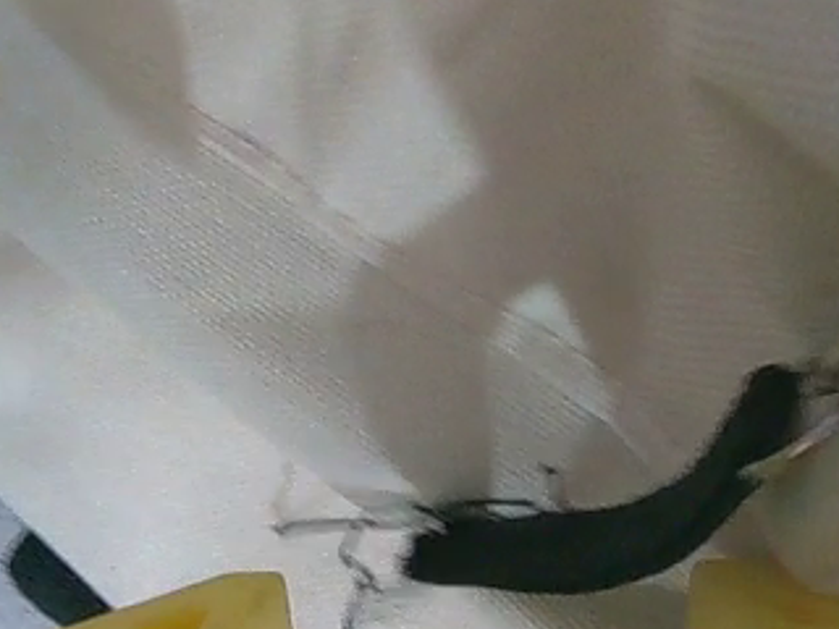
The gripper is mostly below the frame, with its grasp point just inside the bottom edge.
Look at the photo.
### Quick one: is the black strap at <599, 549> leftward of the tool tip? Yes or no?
no

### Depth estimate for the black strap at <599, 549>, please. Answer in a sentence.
The depth of the black strap at <599, 549> is 9.7 centimetres.

